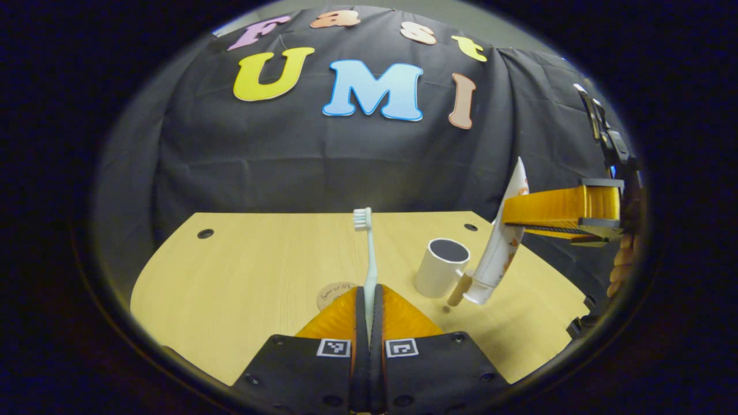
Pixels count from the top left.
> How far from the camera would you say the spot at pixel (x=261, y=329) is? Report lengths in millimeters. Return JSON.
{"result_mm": 203}
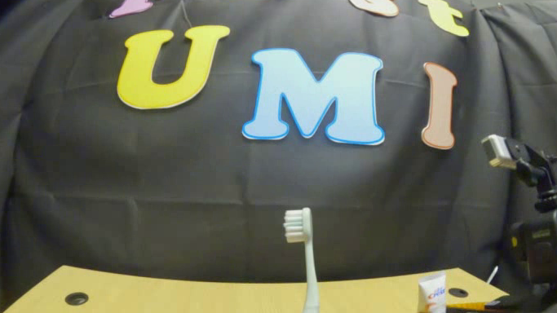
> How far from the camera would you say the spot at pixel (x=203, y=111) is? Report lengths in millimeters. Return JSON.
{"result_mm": 705}
